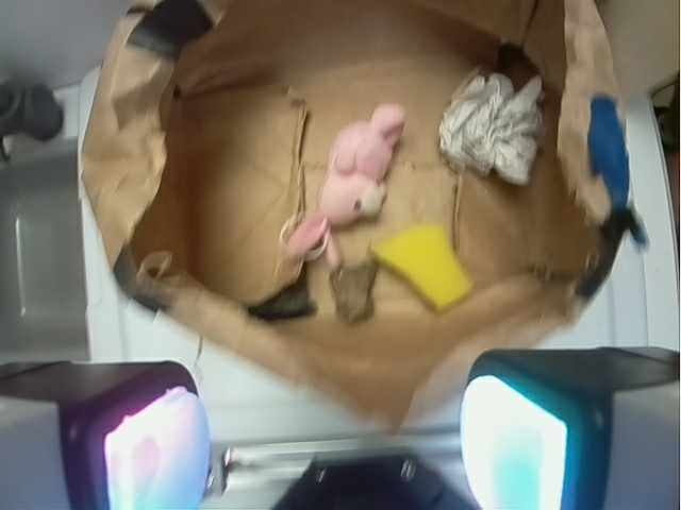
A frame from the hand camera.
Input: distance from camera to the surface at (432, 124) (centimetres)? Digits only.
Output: 24.3
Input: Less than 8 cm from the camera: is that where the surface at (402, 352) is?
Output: no
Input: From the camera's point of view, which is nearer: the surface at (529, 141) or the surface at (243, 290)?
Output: surface at (529, 141)
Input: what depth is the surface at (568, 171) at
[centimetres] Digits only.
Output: 14.6
